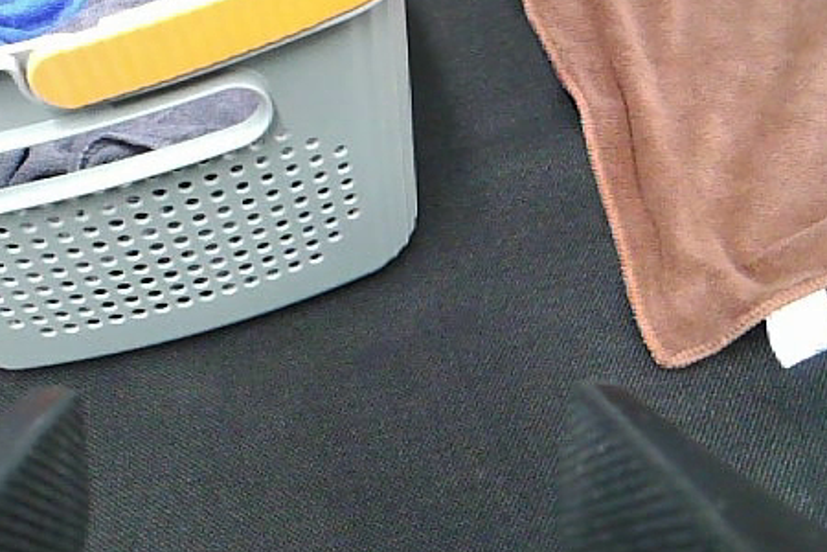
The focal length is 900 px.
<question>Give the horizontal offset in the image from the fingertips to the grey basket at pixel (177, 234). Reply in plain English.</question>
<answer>Measured sideways from the fingers, the position of the grey basket at pixel (177, 234) is 0.054m left.</answer>
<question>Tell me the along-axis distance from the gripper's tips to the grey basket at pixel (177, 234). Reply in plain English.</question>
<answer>The forward offset of the grey basket at pixel (177, 234) from the gripper's fingertips along the approach axis is 0.238m.</answer>
